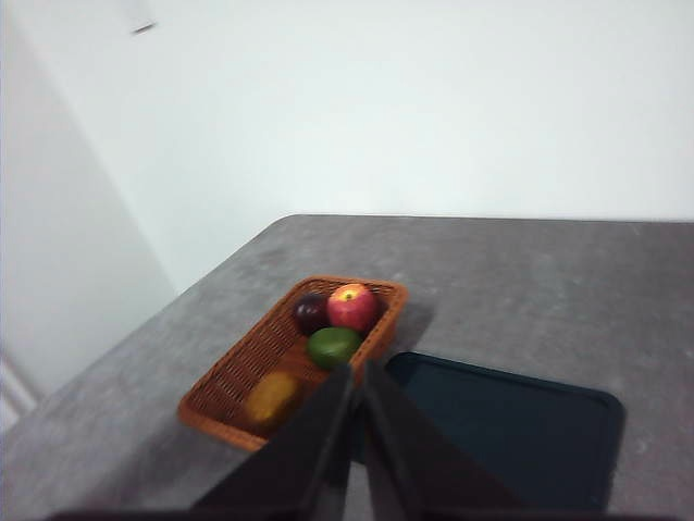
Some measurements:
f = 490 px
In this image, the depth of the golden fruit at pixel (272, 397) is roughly 56.3 cm.
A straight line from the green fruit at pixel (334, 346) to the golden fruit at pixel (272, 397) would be 9.7 cm long.
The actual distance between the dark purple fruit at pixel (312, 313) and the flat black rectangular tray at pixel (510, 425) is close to 29.1 cm.
